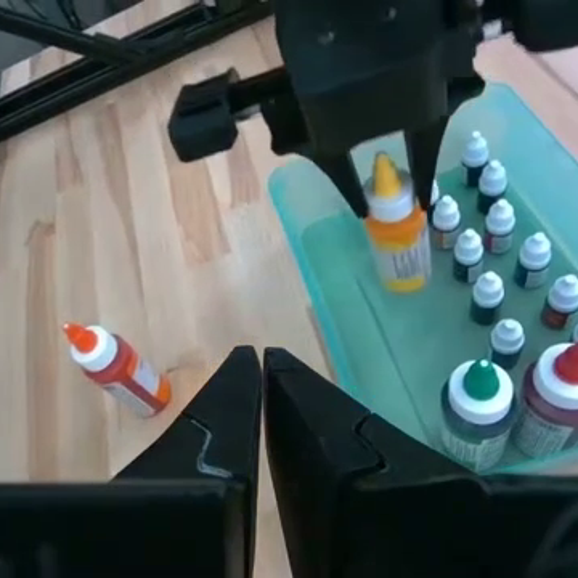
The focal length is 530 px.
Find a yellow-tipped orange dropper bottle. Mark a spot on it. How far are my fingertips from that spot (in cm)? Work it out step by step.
Where the fingertips would meet: pixel (269, 375), depth: about 10.9 cm
Yellow-tipped orange dropper bottle: pixel (397, 241), depth: about 29.7 cm
Ahead = object depth - fingertip depth = 29.7 - 10.9 = 18.8 cm
Right of the fingertips: about 9.1 cm
Down from the fingertips: about -4.4 cm
Total distance = sqrt(ahead^2 + right^2 + down^2) = sqrt(18.8^2 + 9.1^2 + (-4.4)^2) = 21.3 cm
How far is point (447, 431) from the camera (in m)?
0.28
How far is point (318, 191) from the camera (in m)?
0.43
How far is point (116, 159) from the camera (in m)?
0.59
